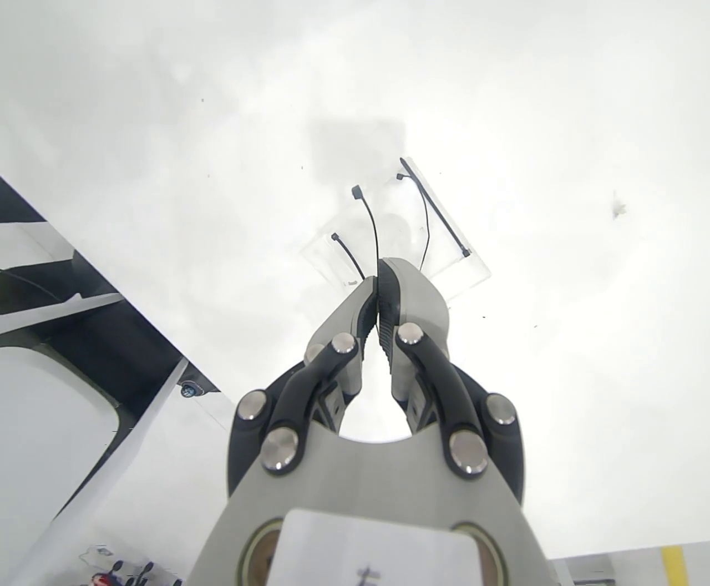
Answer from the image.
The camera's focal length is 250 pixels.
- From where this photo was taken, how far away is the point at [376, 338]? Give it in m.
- 0.237 m.
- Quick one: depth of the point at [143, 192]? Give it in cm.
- 19.9 cm.
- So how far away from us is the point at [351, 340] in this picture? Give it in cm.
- 8.6 cm.
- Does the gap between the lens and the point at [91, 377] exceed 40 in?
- No.
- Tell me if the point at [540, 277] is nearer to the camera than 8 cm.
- No.
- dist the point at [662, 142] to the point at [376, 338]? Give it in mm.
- 247 mm.
